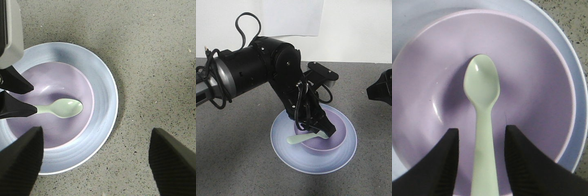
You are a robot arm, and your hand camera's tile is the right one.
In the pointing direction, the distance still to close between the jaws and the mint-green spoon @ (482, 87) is 7.0 centimeters.
